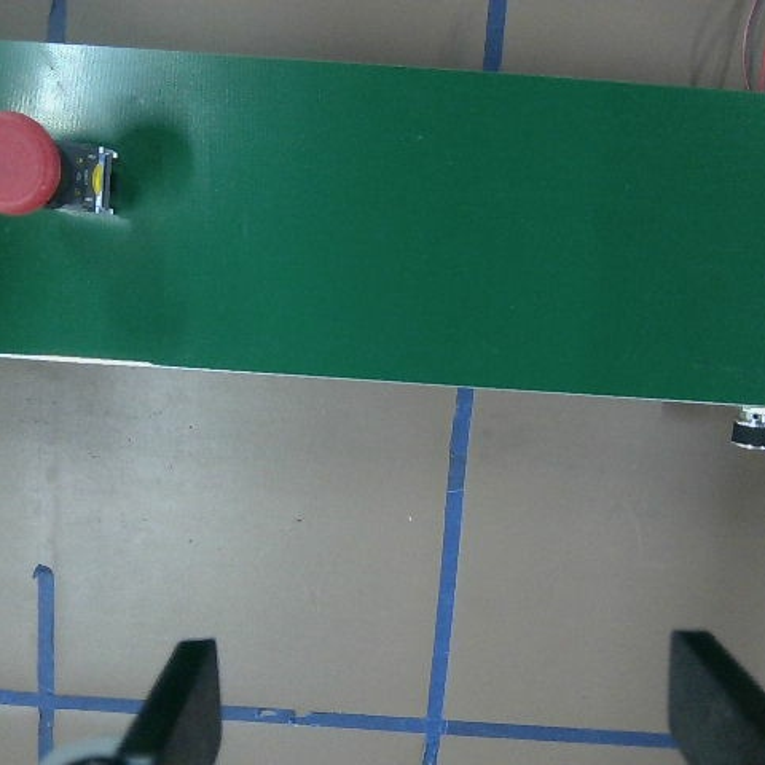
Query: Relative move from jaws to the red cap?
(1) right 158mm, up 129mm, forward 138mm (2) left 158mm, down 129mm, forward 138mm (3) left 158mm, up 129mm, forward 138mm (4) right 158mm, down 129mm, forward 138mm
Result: (3)
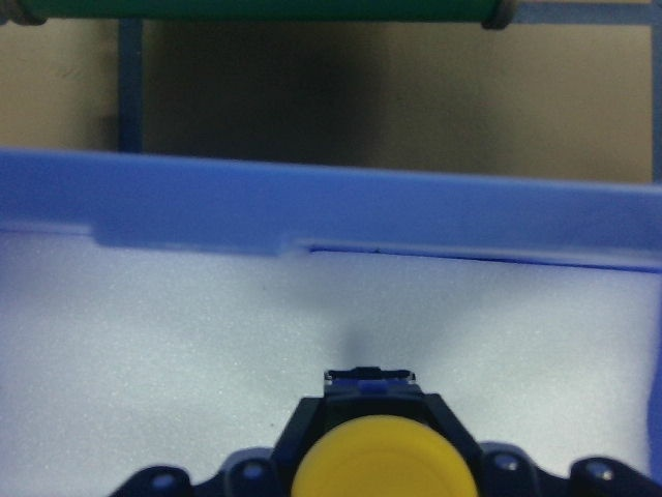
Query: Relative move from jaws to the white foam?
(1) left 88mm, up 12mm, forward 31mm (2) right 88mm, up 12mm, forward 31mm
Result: (1)
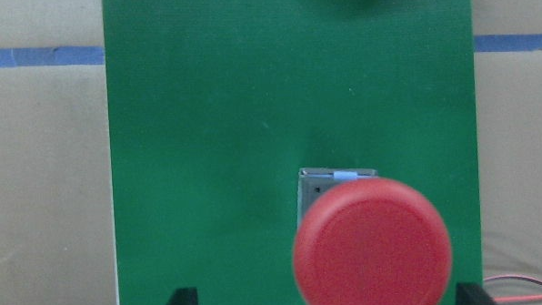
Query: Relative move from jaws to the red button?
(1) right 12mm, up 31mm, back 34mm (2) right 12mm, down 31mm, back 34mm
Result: (1)
